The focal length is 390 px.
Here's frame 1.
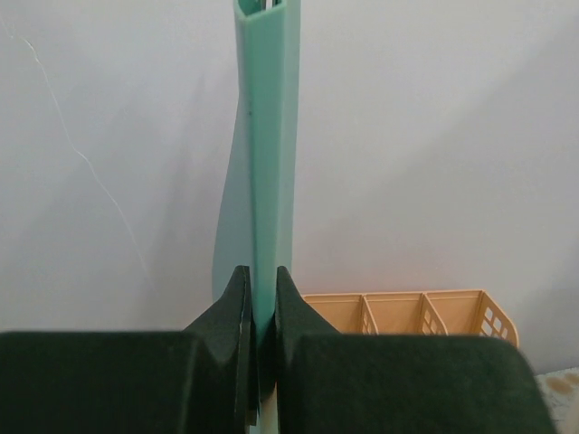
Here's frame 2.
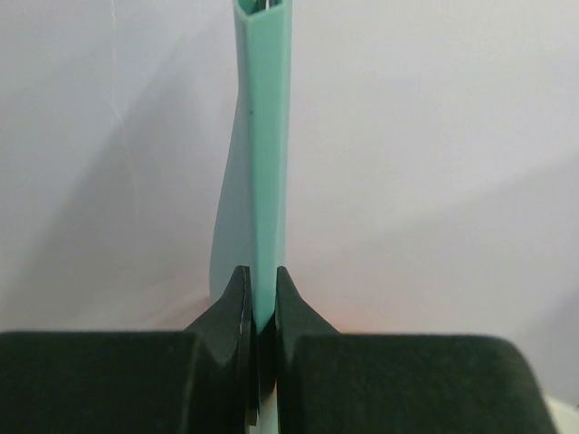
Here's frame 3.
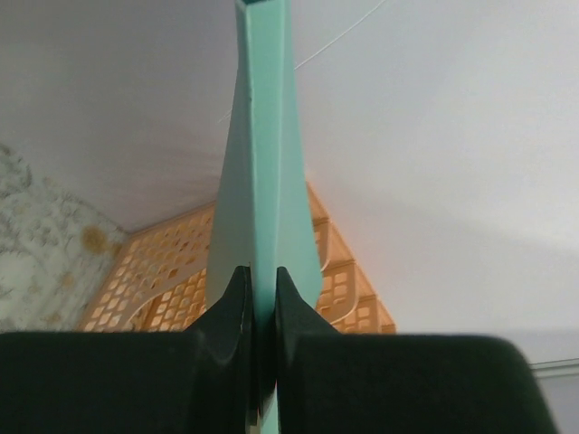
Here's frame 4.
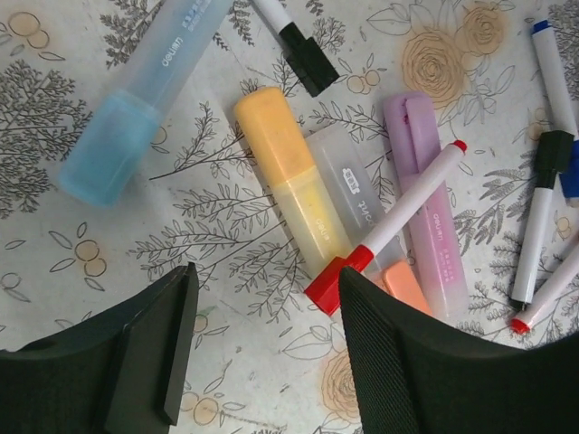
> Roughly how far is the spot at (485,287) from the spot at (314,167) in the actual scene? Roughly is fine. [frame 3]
404 mm
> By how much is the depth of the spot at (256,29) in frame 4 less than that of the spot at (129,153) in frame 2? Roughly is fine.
217 mm
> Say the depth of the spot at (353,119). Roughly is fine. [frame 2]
440 mm
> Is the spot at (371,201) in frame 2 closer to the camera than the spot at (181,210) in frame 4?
no
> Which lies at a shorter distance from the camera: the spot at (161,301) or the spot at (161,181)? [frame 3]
the spot at (161,181)
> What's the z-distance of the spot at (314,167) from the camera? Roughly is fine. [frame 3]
435 mm
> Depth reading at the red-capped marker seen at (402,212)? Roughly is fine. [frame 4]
180 mm
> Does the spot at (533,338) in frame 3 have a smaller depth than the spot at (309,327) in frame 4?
no
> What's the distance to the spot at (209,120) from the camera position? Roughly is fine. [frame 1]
405 mm
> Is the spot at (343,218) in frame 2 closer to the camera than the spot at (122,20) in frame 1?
no
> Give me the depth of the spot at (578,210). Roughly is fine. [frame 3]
493 mm
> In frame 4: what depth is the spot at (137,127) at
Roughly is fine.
151 mm
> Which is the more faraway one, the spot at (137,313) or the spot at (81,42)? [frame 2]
the spot at (137,313)
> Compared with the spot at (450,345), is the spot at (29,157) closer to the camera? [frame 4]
no
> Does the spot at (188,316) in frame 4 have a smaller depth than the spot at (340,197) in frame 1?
yes
